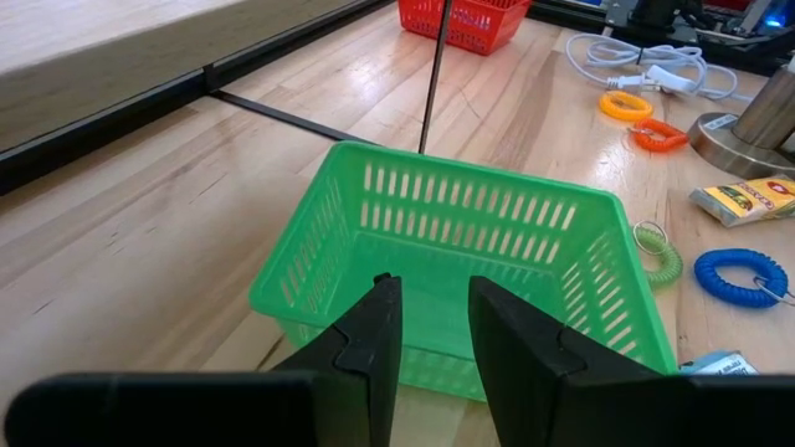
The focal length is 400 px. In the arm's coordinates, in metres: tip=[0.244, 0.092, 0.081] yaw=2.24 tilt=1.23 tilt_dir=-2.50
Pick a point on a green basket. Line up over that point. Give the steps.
Green basket: at (424, 217)
Going straight down, the gripper lands at: (409, 444)
Error right in the image ≈ 0.008 m
Error up in the image ≈ 0.115 m
Image right, in the arm's axes = (cos(yaw), sin(yaw)) = (cos(2.24), sin(2.24)) = (-0.620, 0.784)
Image up, in the arm's axes = (-sin(yaw), cos(yaw)) = (-0.784, -0.620)
Move = error right · image right + error up · image up = 0.008 · (-0.620, 0.784) + 0.115 · (-0.784, -0.620) = (-0.095, -0.065) m
Goal = tip + move = (0.244, 0.092) + (-0.095, -0.065) = (0.149, 0.027) m
Distance to move = √((-0.095)² + (-0.065)²) = 0.115 m
Already lined up (within 0.02 m)? 0.115 ≥ 0.02, so no
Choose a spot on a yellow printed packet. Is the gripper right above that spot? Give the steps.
Yellow printed packet: at (752, 200)
Going straight down, the gripper lands at: (409, 444)
Error right in the image ≈ 0.251 m
Error up in the image ≈ 0.165 m
Image right, in the arm's axes = (cos(yaw), sin(yaw)) = (cos(2.24), sin(2.24)) = (-0.620, 0.784)
Image up, in the arm's axes = (-sin(yaw), cos(yaw)) = (-0.784, -0.620)
Move = error right · image right + error up · image up = 0.251 · (-0.620, 0.784) + 0.165 · (-0.784, -0.620) = (-0.285, 0.094) m
Goal = tip + move = (0.244, 0.092) + (-0.285, 0.094) = (-0.041, 0.186) m
Distance to move = √((-0.285)² + 0.094²) = 0.300 m
Lined up (within 0.02 m)? 0.300 ≥ 0.02, so no
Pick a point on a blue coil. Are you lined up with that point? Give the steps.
Blue coil: at (738, 296)
Going straight down, the gripper lands at: (409, 444)
Error right in the image ≈ 0.200 m
Error up in the image ≈ 0.087 m
Image right, in the arm's axes = (cos(yaw), sin(yaw)) = (cos(2.24), sin(2.24)) = (-0.620, 0.784)
Image up, in the arm's axes = (-sin(yaw), cos(yaw)) = (-0.784, -0.620)
Move = error right · image right + error up · image up = 0.200 · (-0.620, 0.784) + 0.087 · (-0.784, -0.620) = (-0.192, 0.103) m
Goal = tip + move = (0.244, 0.092) + (-0.192, 0.103) = (0.052, 0.195) m
Distance to move = √((-0.192)² + 0.103²) = 0.218 m
Lined up (within 0.02 m)? 0.218 ≥ 0.02, so no
